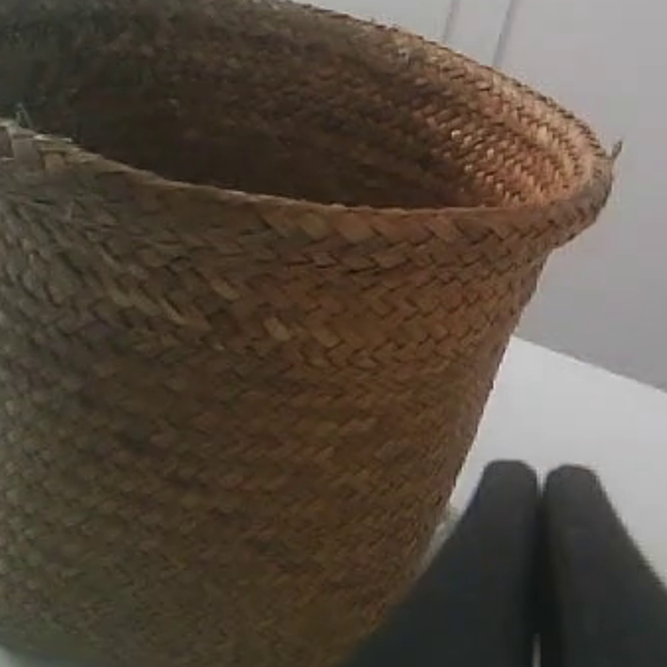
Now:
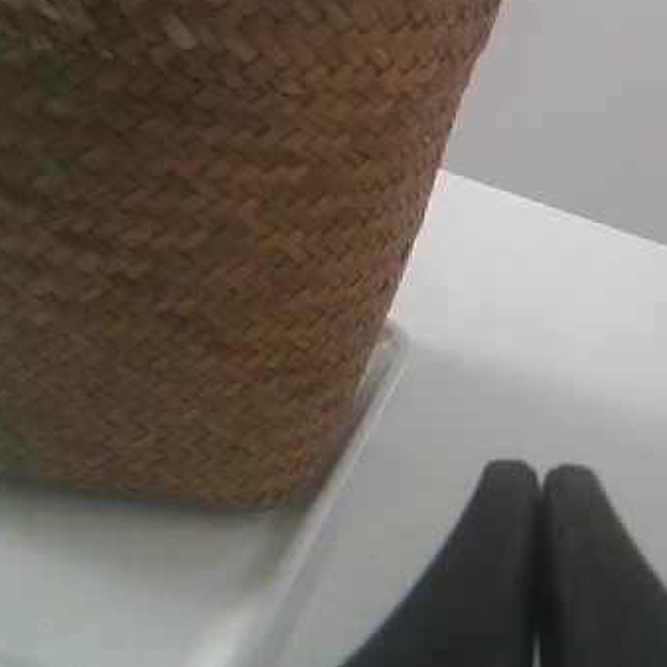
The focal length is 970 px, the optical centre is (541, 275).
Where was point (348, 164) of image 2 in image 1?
[409, 413]
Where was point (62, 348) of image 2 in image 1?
[162, 567]
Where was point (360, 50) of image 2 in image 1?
[422, 328]
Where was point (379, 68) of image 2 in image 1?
[438, 339]
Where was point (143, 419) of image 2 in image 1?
[225, 626]
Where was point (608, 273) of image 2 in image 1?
[655, 443]
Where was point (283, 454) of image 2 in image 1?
[345, 654]
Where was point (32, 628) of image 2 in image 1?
out of view
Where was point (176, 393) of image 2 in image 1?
[255, 605]
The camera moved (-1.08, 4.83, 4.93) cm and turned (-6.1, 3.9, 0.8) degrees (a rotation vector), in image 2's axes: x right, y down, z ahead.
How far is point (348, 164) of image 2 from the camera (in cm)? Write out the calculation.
Same point in image 1: (409, 413)
Lens distortion: small
Without the rotation = (409, 413) rotated by (6.1, -3.9, -0.8) degrees = (344, 312)
Disparity in y = 312 - 164 = 148 px
Pixels from centre = 312 - 275 = 37 px
Depth = (focal length * move down - pixels from centre * move ahead) / disparity = (970 * 4.83 - 37 * 4.93) / 148 = (4685.1 - 182.41) / 148 = 4502.69 / 148 = 30.4 cm
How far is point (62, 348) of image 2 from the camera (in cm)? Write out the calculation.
Same point in image 1: (162, 567)
Lens distortion: small
Without the rotation = (162, 567) rotated by (6.1, -3.9, -0.8) degrees = (98, 470)
Disparity in y = 470 - 348 = 122 px
Pixels from centre = 470 - 275 = 195 px
Depth = (focal length * move down - pixels from centre * move ahead) / disparity = (970 * 4.83 - 195 * 4.93) / 122 = (4685.1 - 961.35) / 122 = 3723.75 / 122 = 30.5 cm
